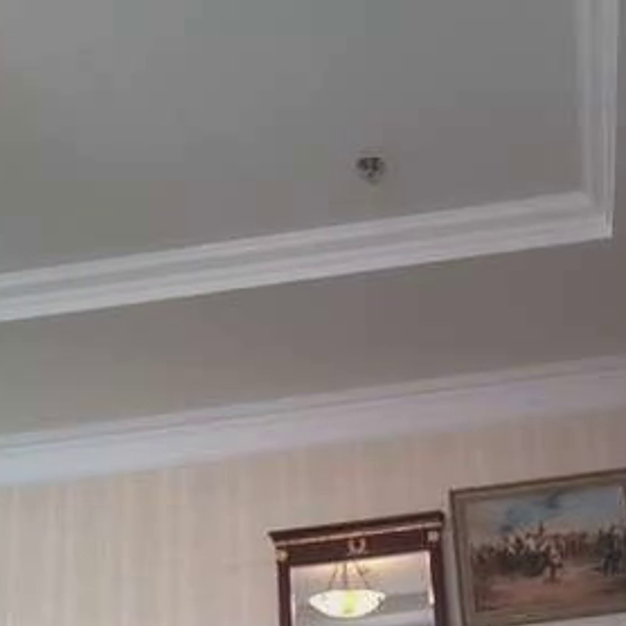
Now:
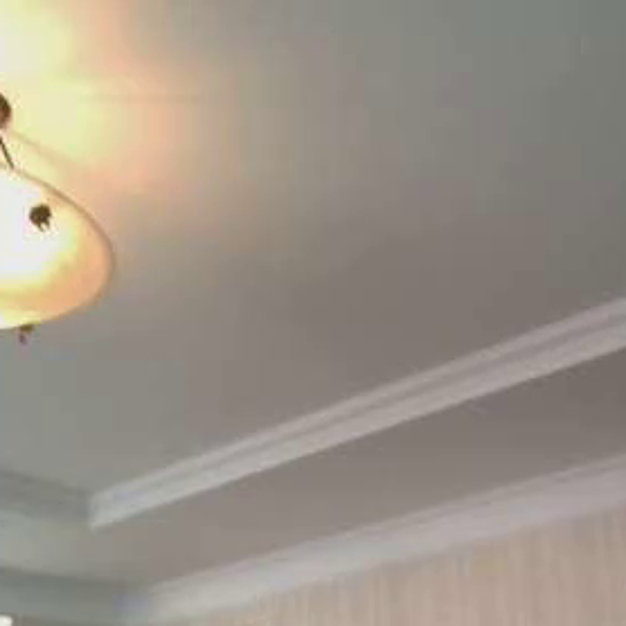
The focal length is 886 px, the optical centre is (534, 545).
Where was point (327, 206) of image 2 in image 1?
out of view
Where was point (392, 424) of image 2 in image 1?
out of view
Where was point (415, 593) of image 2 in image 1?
[1, 526]
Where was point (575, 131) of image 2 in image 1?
[241, 42]
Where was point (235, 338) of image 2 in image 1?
out of view
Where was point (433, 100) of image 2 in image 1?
out of view
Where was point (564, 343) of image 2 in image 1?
[206, 269]
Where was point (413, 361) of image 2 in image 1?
[29, 254]
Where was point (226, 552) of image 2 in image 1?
out of view
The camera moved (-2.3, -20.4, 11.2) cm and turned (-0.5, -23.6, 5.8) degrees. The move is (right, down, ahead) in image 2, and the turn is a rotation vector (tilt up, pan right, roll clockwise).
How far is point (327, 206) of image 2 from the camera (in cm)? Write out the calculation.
In image 1: out of view, so can't triangulate
Depth by eye ~ 232.4 cm
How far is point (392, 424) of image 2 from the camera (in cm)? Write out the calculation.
In image 1: out of view, so can't triangulate
Depth by eye ~ 336.1 cm
